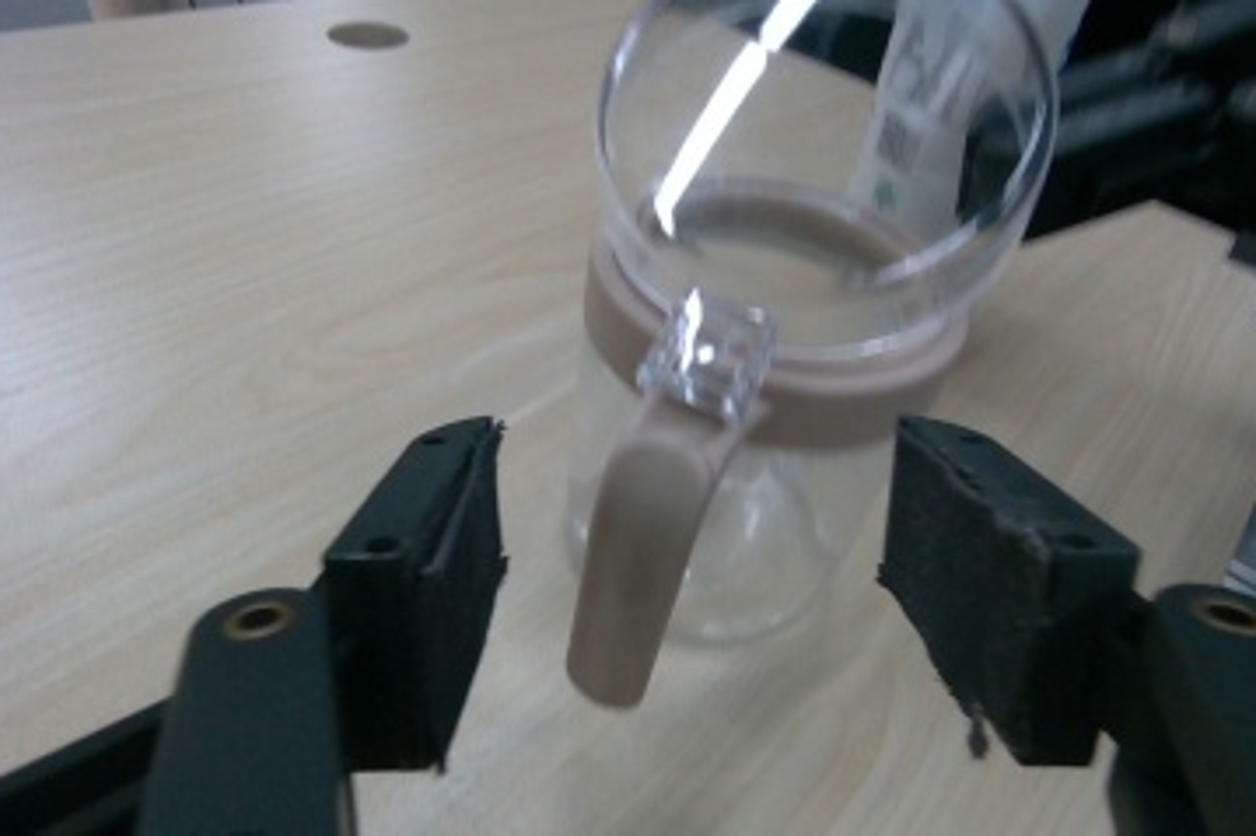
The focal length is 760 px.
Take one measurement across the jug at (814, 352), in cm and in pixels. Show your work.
True size ≈ 7.1 cm
Opposite edges: (585, 334), (951, 363)
Apparent size = √((951 - 585)² + (363 - 334)²) = 367 px
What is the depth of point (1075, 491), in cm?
25.7
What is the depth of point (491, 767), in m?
0.169
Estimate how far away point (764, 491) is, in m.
0.155
